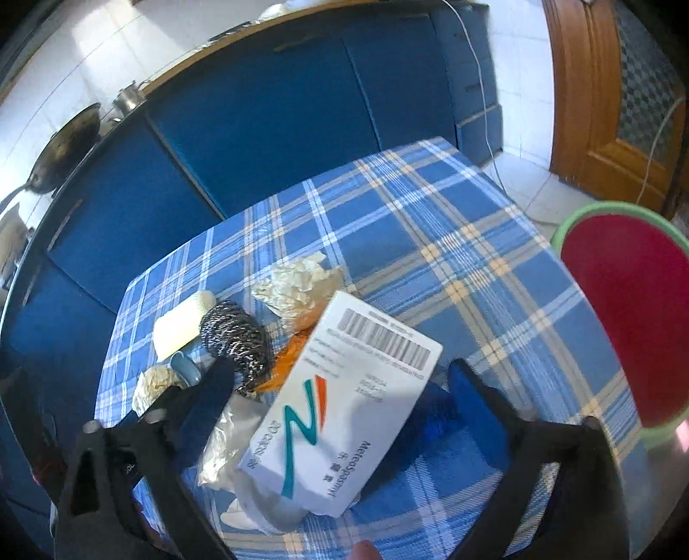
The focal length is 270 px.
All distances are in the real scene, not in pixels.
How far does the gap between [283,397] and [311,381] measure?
0.012 metres

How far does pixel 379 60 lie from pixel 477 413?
77.4cm

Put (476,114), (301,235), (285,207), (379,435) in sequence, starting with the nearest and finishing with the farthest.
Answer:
(379,435), (301,235), (285,207), (476,114)

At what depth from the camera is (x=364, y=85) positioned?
540 millimetres

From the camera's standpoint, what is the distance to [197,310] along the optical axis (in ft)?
0.706

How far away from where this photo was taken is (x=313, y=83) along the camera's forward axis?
47.4 centimetres

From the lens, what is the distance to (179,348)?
0.692 feet

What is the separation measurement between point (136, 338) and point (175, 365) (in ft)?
0.569

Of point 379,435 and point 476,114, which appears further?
point 476,114

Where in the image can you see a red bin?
[629,319]

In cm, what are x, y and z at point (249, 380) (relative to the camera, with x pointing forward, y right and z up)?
(16.4, -6.2, -6.4)

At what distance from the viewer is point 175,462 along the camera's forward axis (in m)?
0.056

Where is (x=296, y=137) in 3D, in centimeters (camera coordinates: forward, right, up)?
(54.0, -10.5, 34.2)

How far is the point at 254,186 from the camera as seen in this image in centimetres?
55.3

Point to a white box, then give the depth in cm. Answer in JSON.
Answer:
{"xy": [340, 409], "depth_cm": 9.2}

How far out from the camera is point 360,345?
9.7cm

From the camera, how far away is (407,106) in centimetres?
64.4

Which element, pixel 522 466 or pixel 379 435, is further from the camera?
pixel 379 435

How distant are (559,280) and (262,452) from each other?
19.8 centimetres
